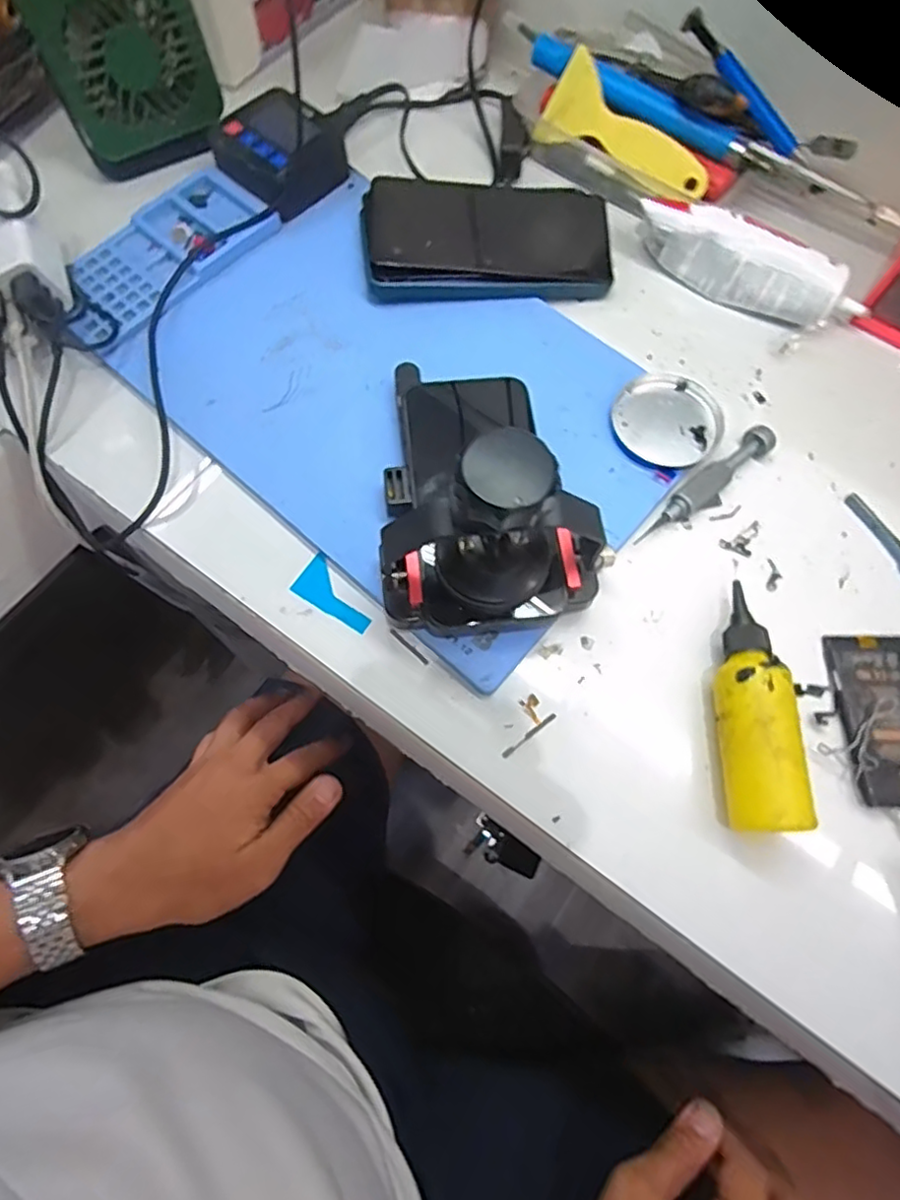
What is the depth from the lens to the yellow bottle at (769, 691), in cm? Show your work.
Edge pixels: (734, 580), (775, 834)
Real span across the view ≈ 12.5 cm
Span in pixels = √((775 - 734)² + (834 - 580)²) = 257 px
Focal length ≈ 630 px
Distance from the camera = focal length × real span / span in pixels = 630 × 12.5 / 257 = 30.6 cm
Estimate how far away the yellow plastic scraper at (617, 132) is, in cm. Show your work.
Edge pixels: (544, 104), (708, 187)
Real span across the view ≈ 12.7 cm
Span in pixels = √((708 - 544)² + (187 - 104)²) = 184 px
Distance from the camera = focal length × real span / span in pixels = 630 × 12.7 / 184 = 43.5 cm
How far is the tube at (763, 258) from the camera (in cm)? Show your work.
Edge pixels: (641, 211), (863, 312)
Real span across the view ≈ 15.7 cm
Span in pixels = √((863 - 641)² + (312 - 211)²) = 244 px
Distance from the camera = focal length × real span / span in pixels = 630 × 15.7 / 244 = 40.5 cm
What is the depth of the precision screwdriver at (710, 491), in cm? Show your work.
Edge pixels: (635, 544), (764, 425)
Real span across the view ≈ 10.1 cm
Span in pixels = √((764 - 635)² + (544 - 425)²) = 176 px
Distance from the camera = focal length × real span / span in pixels = 630 × 10.1 / 176 = 36.2 cm
